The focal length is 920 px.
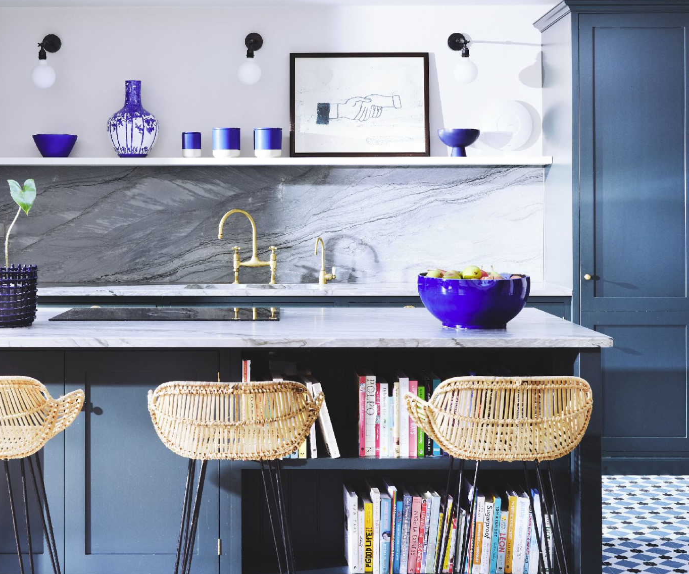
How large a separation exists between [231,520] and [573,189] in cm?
254

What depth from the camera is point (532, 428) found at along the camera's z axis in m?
2.51

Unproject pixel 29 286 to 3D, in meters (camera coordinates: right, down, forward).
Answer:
(-1.03, 0.00, 3.04)

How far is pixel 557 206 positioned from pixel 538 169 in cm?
44

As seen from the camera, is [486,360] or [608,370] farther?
[608,370]

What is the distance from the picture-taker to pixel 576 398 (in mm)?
2542

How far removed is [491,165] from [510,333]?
2498mm

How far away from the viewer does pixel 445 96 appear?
206 inches

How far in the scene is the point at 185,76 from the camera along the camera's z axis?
17.2ft

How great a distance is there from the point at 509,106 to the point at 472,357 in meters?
2.32

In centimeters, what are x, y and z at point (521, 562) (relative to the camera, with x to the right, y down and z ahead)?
(58, 90, 305)

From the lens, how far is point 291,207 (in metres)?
5.26

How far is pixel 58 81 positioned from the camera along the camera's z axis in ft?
17.2

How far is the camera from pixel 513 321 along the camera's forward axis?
10.5ft

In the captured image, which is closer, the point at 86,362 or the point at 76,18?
the point at 86,362

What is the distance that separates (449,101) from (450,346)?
9.32 ft

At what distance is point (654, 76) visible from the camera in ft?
15.0

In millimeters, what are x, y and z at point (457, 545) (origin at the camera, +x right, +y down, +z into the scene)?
(334, 761, 2741)

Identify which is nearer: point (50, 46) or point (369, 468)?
point (369, 468)

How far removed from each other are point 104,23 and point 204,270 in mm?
1522

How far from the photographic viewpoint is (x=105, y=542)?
10.0ft
